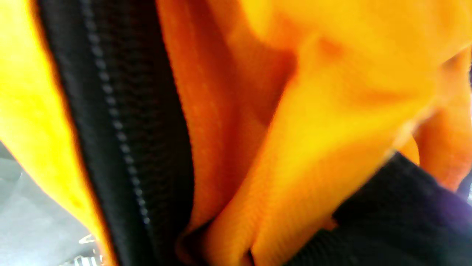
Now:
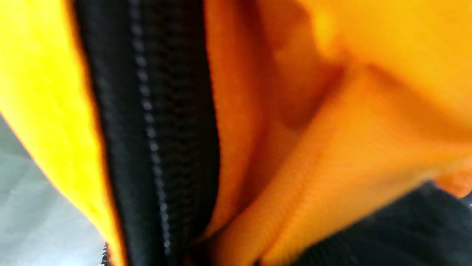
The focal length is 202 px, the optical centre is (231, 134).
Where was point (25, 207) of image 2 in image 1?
out of view
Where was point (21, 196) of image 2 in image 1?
out of view
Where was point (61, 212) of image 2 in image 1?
[15, 211]
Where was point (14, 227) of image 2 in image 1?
out of view
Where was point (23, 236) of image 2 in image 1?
out of view
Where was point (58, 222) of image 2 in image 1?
[11, 222]
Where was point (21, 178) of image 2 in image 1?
out of view
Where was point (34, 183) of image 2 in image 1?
out of view
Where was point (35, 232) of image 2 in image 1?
out of view
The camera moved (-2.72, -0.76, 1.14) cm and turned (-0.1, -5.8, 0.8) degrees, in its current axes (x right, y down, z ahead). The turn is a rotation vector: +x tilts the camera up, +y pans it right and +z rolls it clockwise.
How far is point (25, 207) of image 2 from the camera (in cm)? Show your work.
In image 1: out of view, so can't triangulate
Depth ≈ 42.3 cm
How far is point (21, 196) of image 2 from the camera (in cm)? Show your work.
In image 1: out of view, so can't triangulate
Depth ≈ 41.8 cm
